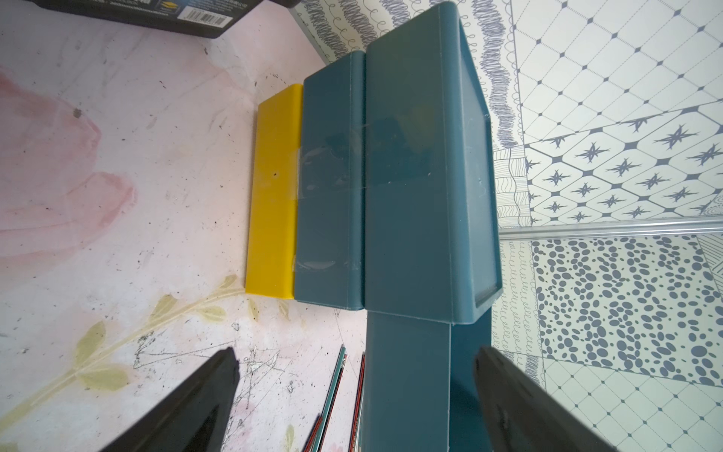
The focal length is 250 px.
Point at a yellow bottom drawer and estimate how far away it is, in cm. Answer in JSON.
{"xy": [274, 196], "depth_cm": 25.3}
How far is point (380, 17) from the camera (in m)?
0.380
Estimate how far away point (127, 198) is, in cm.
19.9
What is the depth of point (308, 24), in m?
0.407
